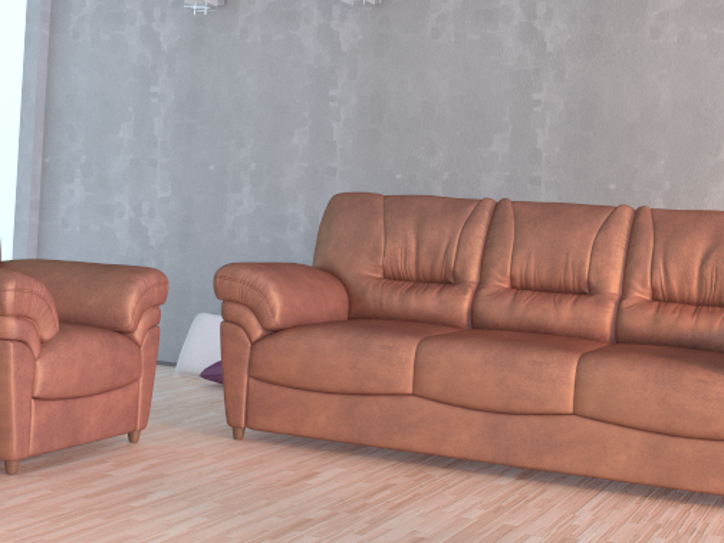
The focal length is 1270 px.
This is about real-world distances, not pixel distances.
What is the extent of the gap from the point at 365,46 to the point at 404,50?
21 cm

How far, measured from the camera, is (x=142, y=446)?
14.7 feet

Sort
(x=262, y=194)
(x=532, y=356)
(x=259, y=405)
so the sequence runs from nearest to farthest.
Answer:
(x=532, y=356) → (x=259, y=405) → (x=262, y=194)

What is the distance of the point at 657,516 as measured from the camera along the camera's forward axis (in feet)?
12.8

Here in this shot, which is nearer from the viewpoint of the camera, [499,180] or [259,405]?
[259,405]

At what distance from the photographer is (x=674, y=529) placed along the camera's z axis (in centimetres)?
375

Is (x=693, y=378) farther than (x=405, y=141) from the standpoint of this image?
No

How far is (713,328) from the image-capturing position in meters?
4.61

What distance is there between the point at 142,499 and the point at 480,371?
4.12 ft

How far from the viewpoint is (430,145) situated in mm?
6223

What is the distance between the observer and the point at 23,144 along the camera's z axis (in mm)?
7029

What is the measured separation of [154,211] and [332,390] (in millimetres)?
2610

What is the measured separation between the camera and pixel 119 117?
6.89m

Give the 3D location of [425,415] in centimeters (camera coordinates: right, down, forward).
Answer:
(22, 50, 440)

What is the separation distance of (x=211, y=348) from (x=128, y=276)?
6.36 ft

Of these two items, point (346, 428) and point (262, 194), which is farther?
point (262, 194)

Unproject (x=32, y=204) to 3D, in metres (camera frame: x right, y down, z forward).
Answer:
(-1.84, -0.37, 7.04)

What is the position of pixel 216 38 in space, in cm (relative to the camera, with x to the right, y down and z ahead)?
(-77, -123, 666)

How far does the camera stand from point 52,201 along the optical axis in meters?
7.07

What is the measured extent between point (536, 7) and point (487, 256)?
1.57 metres

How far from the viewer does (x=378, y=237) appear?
5217mm

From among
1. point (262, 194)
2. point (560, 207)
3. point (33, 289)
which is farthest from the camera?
point (262, 194)

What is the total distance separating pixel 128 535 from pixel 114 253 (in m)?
3.82
